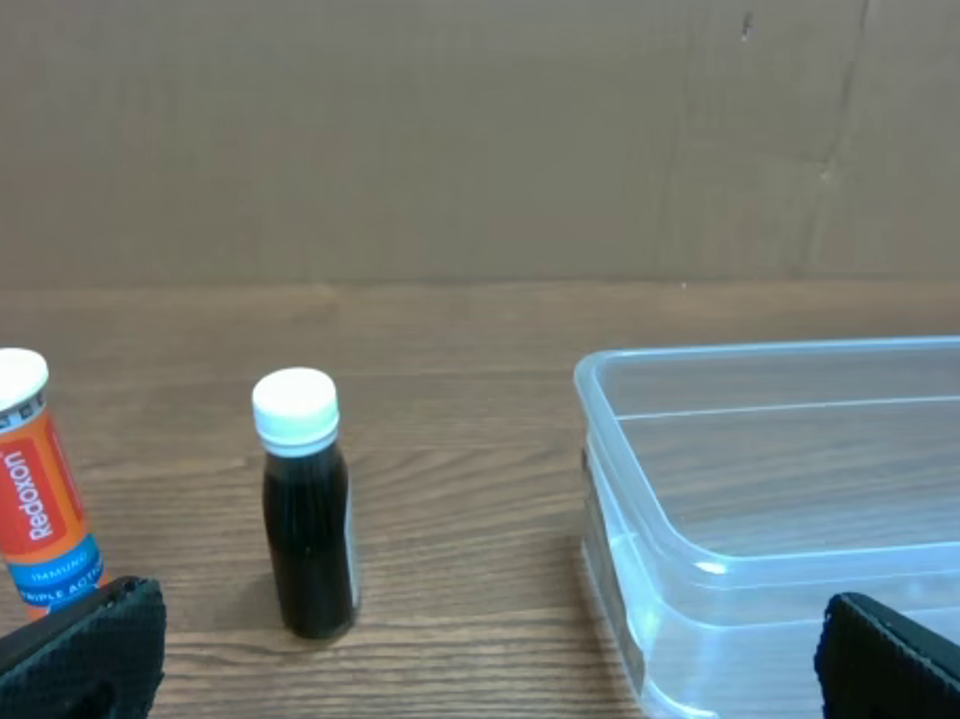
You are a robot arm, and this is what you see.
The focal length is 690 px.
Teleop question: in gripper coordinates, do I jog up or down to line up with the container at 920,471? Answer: The gripper should go down.
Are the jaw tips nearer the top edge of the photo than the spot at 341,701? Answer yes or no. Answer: Yes.
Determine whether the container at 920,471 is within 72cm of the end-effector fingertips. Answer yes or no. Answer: Yes.
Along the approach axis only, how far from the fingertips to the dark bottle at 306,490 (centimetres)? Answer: That'd be 13.7cm.
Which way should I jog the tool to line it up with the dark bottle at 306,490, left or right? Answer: Left, I think.
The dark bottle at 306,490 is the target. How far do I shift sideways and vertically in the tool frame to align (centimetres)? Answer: Go 6.7cm left and 7.7cm down.
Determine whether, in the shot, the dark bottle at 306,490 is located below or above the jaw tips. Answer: In the shot, the dark bottle at 306,490 is above the jaw tips.
